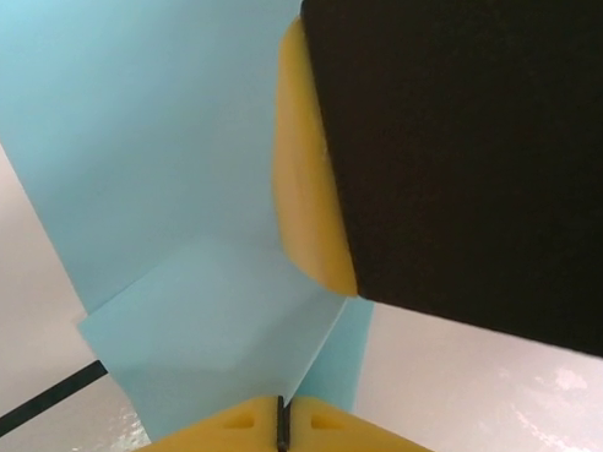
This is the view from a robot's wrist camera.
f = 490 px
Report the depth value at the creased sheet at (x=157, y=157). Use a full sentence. From the viewpoint of this photo, the creased sheet at (x=157, y=157) is 124 millimeters away.
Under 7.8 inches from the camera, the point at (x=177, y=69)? Yes.
